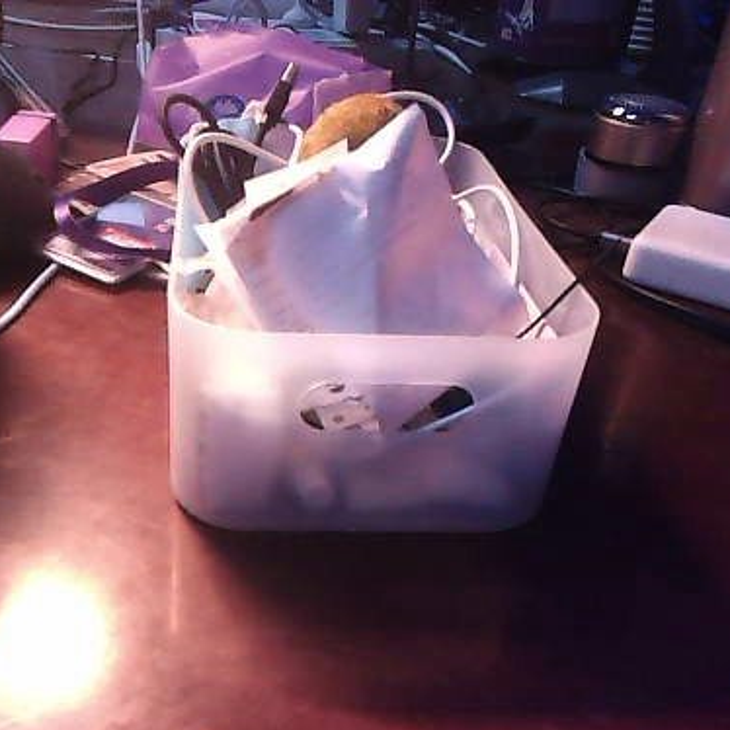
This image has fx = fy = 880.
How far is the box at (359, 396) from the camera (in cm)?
31.8
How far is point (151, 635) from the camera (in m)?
0.290
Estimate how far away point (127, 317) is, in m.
0.464
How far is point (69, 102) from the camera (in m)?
0.764
